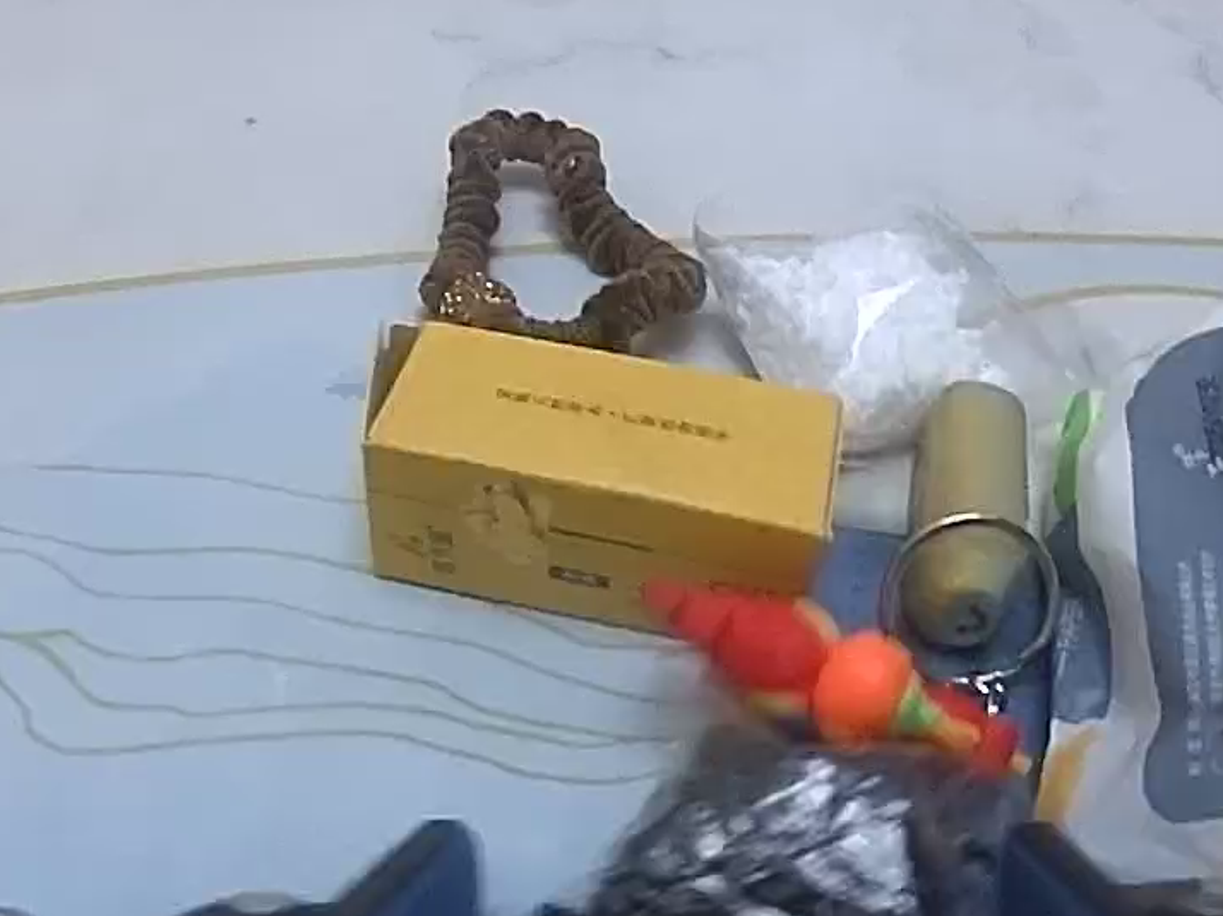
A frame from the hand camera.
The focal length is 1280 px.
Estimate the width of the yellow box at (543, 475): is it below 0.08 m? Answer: Yes.
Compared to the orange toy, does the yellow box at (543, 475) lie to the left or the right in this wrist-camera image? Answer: Left.
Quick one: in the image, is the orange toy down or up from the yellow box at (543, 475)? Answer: Down.
